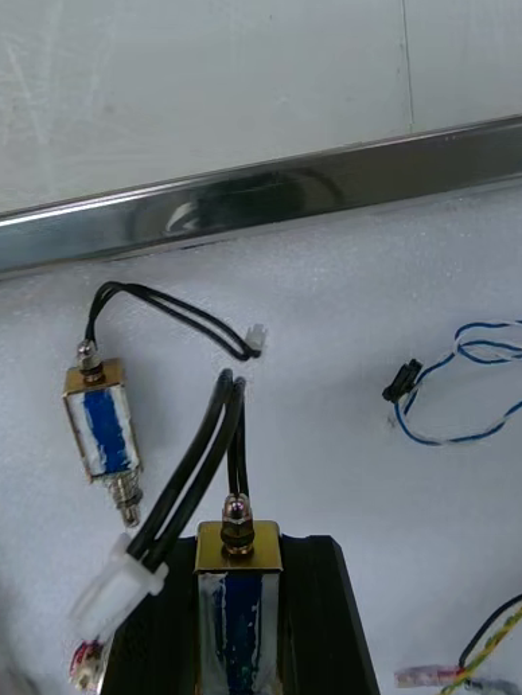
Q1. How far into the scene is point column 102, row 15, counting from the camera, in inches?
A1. Around 4.6in

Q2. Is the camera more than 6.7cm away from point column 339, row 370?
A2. Yes

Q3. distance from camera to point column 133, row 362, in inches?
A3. Around 5.9in

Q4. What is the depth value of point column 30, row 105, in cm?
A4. Around 12.4cm

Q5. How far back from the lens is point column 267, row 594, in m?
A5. Around 0.095m

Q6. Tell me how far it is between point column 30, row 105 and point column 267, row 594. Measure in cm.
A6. Around 12.2cm

